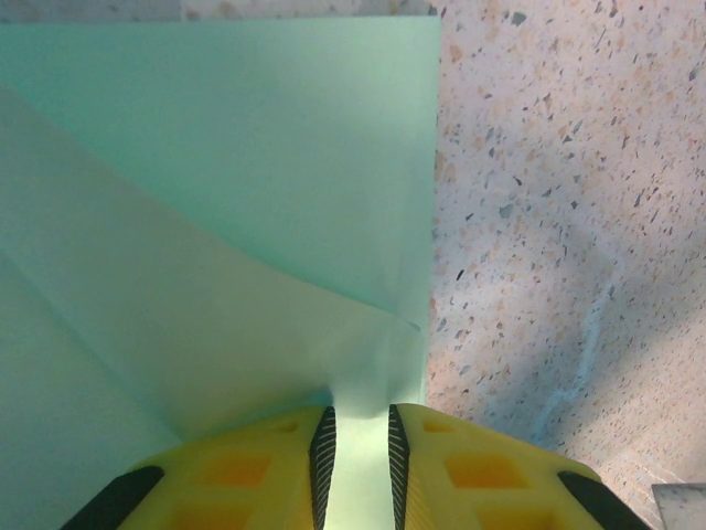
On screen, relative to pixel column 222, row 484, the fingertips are higher.
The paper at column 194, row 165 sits 6.3 cm from the gripper's fingertips.
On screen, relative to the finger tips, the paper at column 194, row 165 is higher.
